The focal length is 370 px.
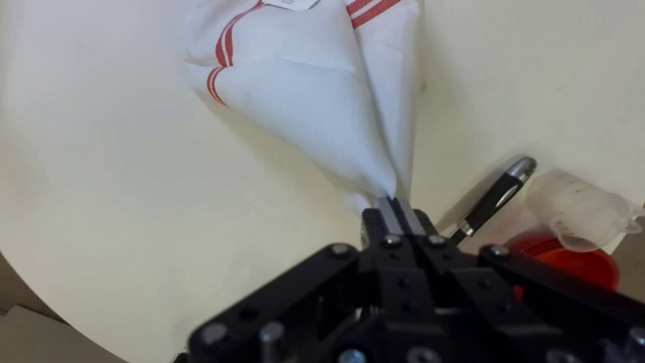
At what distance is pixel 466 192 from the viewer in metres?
0.518

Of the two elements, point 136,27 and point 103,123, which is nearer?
point 136,27

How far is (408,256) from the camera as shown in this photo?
0.118 meters

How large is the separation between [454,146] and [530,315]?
16.58 inches

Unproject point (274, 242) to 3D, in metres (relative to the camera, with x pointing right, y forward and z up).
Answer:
(-0.069, 0.522, -0.084)

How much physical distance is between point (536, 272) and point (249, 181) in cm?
39.7

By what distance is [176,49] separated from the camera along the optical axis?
39.6 cm

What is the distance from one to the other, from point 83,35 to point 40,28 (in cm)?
4.1

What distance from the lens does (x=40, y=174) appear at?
1.474 ft

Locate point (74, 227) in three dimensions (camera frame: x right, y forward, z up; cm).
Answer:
(-32.5, 48.4, -5.9)

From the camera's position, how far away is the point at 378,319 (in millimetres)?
93

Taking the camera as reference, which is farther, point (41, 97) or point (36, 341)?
point (36, 341)

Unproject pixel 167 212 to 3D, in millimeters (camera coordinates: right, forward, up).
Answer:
(-204, 484, -38)

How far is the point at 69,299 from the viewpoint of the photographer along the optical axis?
1.770 ft

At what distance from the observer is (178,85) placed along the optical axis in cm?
41.3

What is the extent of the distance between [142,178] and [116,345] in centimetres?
31.3

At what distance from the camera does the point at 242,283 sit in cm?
55.2

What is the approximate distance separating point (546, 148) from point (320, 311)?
0.493 m

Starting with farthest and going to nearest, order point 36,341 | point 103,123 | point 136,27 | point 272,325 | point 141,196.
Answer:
point 36,341 > point 141,196 > point 103,123 > point 136,27 > point 272,325

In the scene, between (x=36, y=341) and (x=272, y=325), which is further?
(x=36, y=341)

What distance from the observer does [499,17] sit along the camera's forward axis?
41.4 centimetres

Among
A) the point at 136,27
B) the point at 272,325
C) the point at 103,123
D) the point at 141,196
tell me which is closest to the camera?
the point at 272,325

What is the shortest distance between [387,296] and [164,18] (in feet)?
1.294
